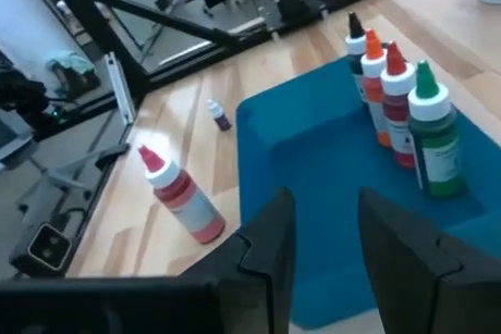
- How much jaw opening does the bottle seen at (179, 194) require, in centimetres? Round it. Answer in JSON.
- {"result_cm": 3}
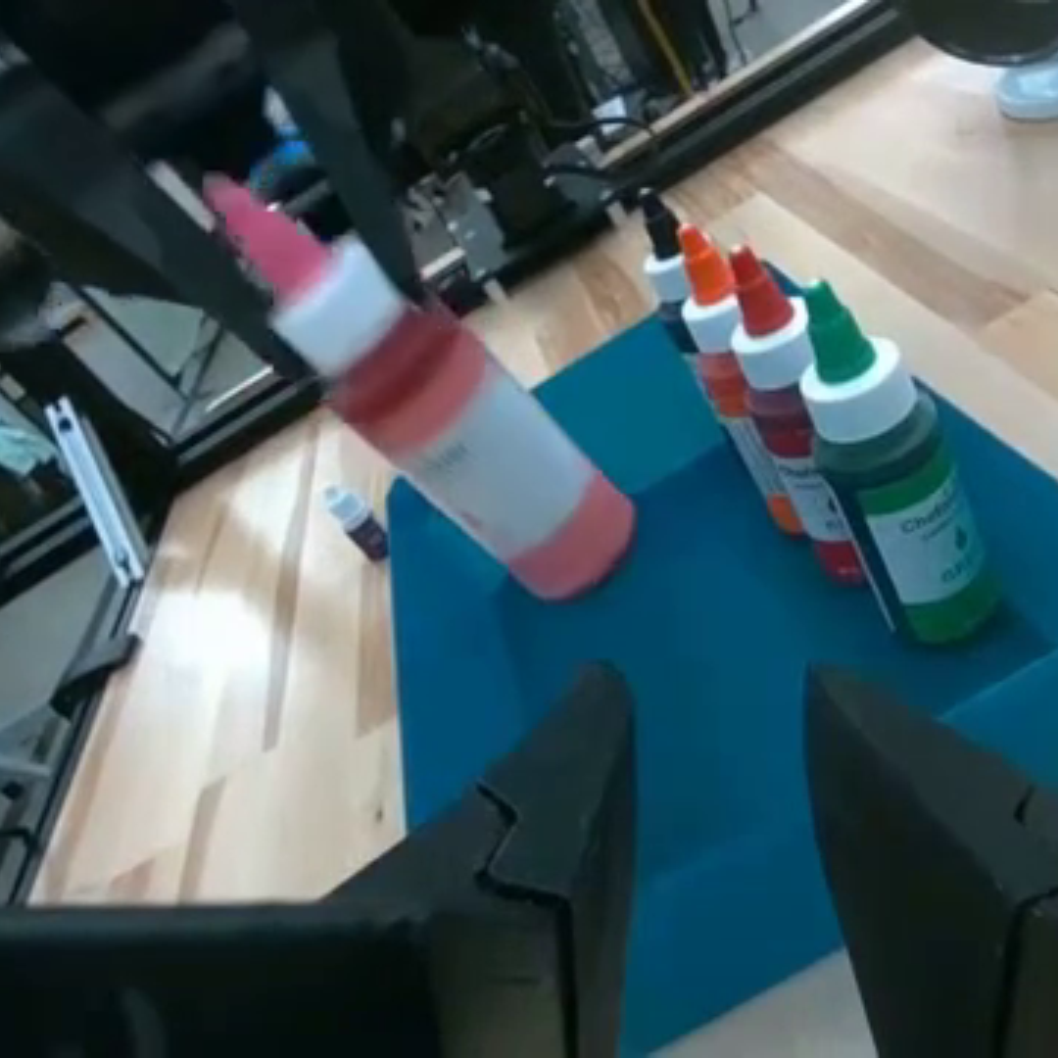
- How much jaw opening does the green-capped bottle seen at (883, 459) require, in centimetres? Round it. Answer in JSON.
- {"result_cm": 3}
